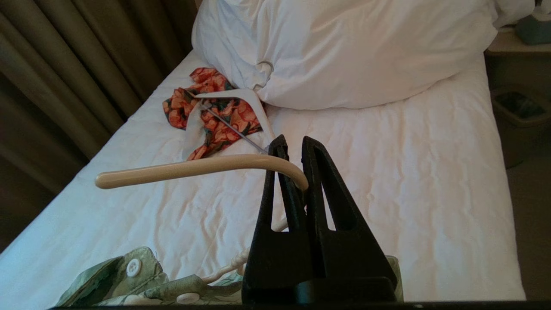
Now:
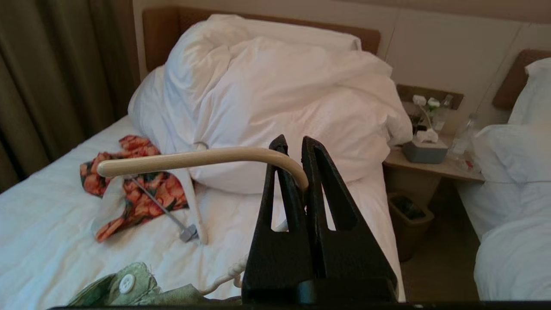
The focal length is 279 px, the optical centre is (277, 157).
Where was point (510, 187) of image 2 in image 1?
out of view
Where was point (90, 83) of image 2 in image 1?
[155, 24]
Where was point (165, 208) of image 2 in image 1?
[241, 133]
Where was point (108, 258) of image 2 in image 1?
[201, 182]
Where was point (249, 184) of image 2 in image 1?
[318, 99]
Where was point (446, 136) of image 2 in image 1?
out of view
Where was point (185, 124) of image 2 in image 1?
[245, 45]
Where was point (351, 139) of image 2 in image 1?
[440, 26]
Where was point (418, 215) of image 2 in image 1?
[533, 112]
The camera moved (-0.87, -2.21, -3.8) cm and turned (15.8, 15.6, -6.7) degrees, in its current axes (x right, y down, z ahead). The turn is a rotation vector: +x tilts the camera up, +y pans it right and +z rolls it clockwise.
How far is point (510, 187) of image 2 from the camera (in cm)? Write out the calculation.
In image 1: out of view, so can't triangulate
Estimated depth ~ 107.3 cm
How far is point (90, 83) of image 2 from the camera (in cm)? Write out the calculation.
In image 1: (155, 24)
Lens distortion: small
With the camera's turn undone = (155, 24) rotated by (-15.8, -15.6, 6.7) degrees = (83, 78)
Shift in x = 83 - 90 = -7 px, too small to triangulate
Estimated depth ~ 167.6 cm
